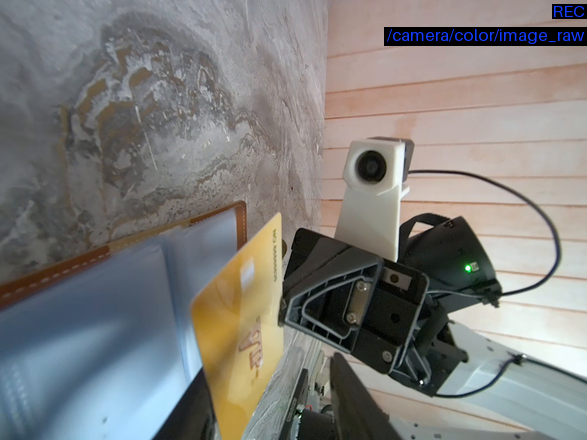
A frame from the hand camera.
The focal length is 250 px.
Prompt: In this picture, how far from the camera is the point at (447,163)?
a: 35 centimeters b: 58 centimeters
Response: b

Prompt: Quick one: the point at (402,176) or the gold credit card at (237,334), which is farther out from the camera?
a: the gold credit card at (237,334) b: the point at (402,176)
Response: b

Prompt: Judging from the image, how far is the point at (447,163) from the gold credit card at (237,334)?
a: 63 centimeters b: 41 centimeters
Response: a

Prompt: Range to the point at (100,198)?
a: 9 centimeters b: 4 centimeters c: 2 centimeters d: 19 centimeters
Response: a

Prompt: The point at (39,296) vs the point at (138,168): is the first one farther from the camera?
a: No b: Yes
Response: a

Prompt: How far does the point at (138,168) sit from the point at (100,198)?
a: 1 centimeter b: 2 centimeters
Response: b

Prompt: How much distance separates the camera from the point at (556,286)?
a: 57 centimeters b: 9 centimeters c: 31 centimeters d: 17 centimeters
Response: a

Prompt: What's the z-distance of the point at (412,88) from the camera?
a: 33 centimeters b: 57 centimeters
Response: b

